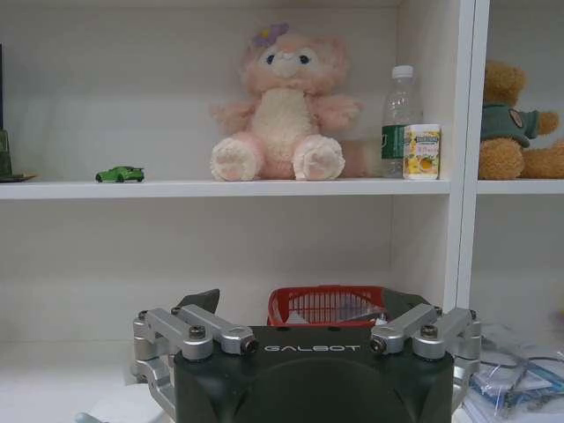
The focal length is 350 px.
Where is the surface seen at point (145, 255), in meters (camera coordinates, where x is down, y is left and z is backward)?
(0.081, 0.286, -0.717)

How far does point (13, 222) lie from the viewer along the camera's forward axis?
701mm

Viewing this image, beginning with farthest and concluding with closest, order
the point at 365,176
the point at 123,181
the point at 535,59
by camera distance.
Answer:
the point at 535,59 → the point at 365,176 → the point at 123,181

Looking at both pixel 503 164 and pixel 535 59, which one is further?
pixel 535 59

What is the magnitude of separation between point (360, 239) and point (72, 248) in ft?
1.961

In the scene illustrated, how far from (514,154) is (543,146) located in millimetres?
318

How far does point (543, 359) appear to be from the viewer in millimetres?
604

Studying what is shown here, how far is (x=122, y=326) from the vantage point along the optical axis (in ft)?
2.418

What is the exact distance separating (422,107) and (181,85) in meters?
0.444

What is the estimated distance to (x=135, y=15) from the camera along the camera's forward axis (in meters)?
0.650

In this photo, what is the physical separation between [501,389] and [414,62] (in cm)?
53.4

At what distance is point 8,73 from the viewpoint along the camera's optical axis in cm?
66.2

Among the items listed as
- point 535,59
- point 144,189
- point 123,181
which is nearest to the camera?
point 144,189

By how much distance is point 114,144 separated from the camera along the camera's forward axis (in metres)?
0.686

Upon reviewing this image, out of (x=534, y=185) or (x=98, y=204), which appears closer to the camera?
(x=534, y=185)

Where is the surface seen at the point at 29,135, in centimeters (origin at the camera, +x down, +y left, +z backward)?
(-16.0, 50.2, -67.9)

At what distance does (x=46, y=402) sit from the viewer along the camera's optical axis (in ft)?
1.811

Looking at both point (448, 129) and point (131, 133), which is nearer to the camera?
point (448, 129)

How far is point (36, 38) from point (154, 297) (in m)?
0.551

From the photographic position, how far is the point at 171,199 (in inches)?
27.67

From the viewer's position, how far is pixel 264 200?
2.324 ft

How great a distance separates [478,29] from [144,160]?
600 millimetres

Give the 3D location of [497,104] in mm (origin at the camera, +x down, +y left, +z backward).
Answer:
(-191, -365, -588)
